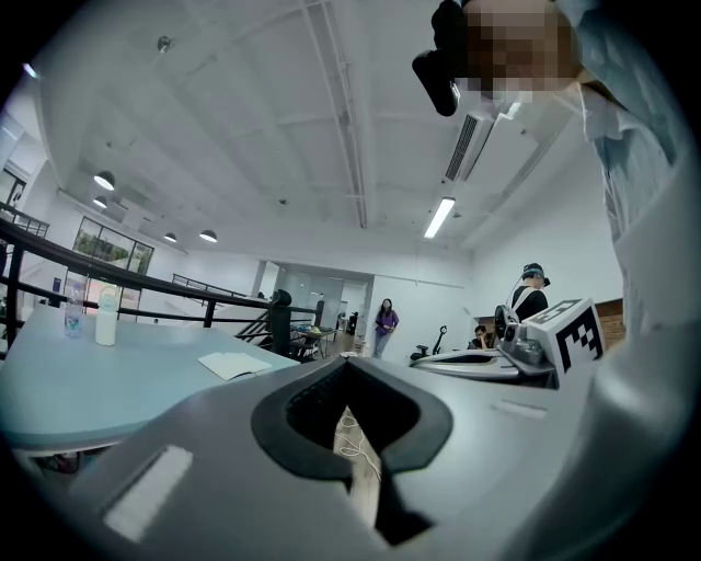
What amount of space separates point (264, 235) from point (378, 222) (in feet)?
11.024

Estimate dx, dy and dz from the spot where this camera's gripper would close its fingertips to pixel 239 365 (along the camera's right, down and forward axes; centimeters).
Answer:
(-49.7, 35.2, 52.0)

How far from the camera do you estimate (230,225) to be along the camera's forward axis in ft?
16.287

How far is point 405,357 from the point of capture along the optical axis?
3.535 meters

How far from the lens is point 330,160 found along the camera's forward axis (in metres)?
2.560

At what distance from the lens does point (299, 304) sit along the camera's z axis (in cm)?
572.8

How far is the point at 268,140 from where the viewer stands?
2.224 meters

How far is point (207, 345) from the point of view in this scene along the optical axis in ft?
2.347

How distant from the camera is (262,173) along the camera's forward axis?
3038 mm

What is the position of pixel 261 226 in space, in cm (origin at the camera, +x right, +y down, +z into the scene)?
(-265.5, -159.6, 474.0)

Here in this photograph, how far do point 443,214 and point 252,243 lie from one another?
16.528 ft

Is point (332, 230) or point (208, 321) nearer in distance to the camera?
point (208, 321)

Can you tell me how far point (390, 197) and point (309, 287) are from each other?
13.131 ft

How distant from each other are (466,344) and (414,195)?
361.6cm

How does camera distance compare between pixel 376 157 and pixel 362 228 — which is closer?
pixel 376 157

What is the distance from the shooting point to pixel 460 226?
10.771ft

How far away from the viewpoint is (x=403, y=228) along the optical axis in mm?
4052

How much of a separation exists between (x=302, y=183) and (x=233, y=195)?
218.6 centimetres

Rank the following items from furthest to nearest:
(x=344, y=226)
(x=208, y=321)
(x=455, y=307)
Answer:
(x=344, y=226), (x=455, y=307), (x=208, y=321)

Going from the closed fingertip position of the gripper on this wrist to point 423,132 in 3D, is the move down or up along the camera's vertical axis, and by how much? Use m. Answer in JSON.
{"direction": "up", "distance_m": 1.996}

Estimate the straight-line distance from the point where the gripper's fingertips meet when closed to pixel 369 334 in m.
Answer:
3.913

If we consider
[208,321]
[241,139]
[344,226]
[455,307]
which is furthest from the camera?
[344,226]

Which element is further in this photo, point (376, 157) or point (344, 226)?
point (344, 226)

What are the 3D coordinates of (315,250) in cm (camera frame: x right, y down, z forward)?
(-80.4, -71.7, 433.9)

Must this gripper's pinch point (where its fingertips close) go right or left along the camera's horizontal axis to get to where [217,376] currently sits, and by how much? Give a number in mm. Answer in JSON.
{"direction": "left", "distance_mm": 496}

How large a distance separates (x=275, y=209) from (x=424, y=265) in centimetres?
431.2

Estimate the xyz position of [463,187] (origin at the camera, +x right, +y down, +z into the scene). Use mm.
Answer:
(1974, -1500, 2238)
